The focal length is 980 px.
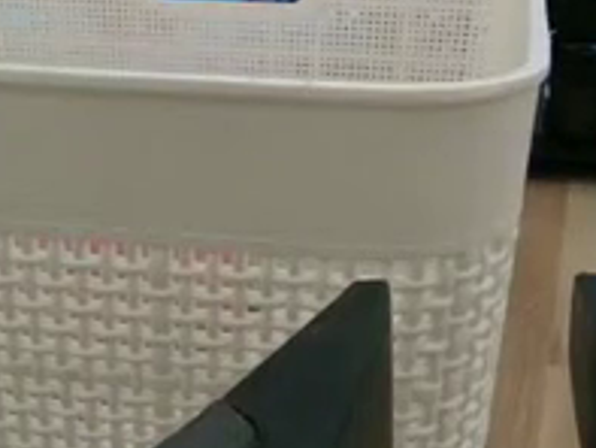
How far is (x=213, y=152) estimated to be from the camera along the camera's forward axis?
14.1cm

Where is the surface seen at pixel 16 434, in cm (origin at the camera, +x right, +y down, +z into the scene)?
(-4.6, 3.4, 17.0)

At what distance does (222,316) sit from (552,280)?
45.0 centimetres

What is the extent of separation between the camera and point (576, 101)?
72.5 cm

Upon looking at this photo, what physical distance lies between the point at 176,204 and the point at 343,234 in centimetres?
2.4

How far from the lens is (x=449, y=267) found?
0.144 m

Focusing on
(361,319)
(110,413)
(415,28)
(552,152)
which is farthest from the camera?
(552,152)

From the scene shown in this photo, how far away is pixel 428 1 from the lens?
0.467 metres

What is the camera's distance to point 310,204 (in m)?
0.142

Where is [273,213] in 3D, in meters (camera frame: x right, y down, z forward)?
(-0.003, -0.002, 0.144)

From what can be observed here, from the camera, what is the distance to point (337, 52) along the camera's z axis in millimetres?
486

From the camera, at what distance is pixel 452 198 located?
14.0cm

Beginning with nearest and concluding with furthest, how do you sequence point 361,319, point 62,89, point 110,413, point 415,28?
point 361,319 → point 62,89 → point 110,413 → point 415,28

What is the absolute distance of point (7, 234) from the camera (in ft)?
0.503

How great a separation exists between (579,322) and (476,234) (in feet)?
0.148

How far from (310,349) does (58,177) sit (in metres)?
0.072

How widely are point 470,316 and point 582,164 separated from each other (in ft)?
2.033

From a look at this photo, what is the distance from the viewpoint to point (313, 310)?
0.150 m

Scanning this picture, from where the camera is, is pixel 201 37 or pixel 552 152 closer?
pixel 201 37

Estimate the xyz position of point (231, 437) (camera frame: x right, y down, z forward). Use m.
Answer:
(-0.004, 0.015, 0.071)

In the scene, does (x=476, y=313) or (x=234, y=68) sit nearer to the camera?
(x=476, y=313)

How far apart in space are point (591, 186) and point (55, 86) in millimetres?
641

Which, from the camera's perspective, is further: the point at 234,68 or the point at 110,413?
the point at 234,68
